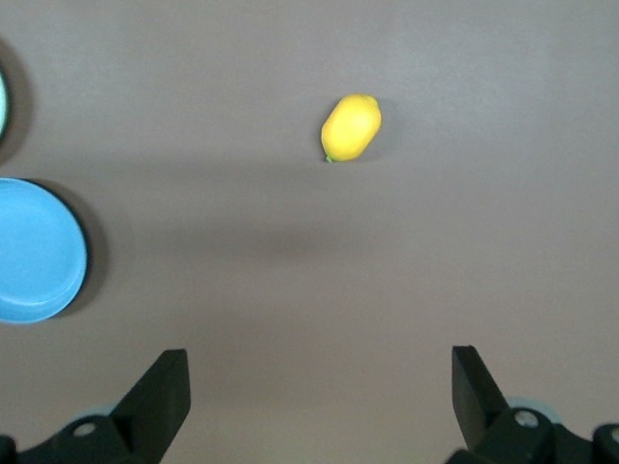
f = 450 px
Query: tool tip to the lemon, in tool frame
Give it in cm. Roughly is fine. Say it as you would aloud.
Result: two centimetres right; nine centimetres up; thirty-six centimetres forward
